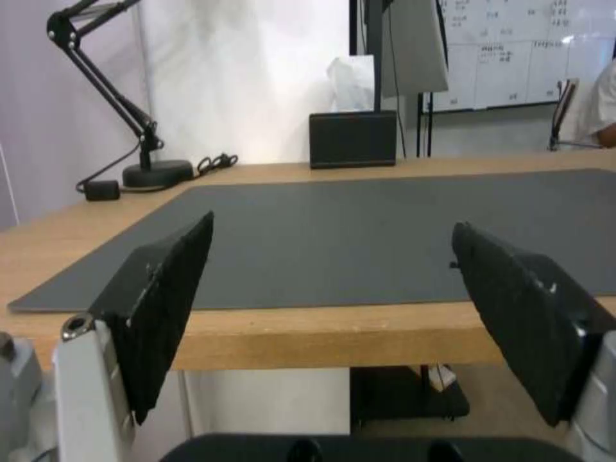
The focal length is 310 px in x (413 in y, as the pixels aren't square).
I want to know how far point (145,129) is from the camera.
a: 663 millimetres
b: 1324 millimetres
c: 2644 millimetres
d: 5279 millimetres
a: 663 millimetres
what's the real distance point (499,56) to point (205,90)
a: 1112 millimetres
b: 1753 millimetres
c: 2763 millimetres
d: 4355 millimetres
c: 2763 millimetres
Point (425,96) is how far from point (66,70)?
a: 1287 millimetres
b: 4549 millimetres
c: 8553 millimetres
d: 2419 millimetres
d: 2419 millimetres
